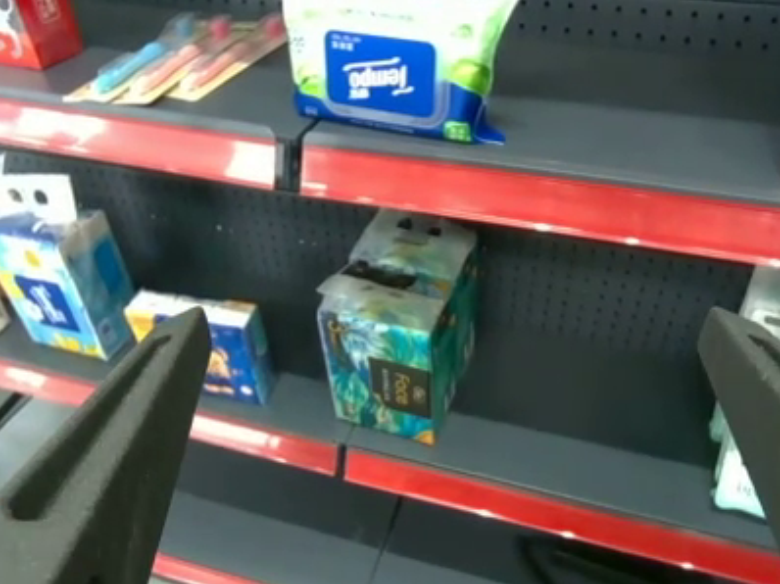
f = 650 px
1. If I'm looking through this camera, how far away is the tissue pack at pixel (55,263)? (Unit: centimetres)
74.3 cm
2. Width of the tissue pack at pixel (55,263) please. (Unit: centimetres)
14.8 cm
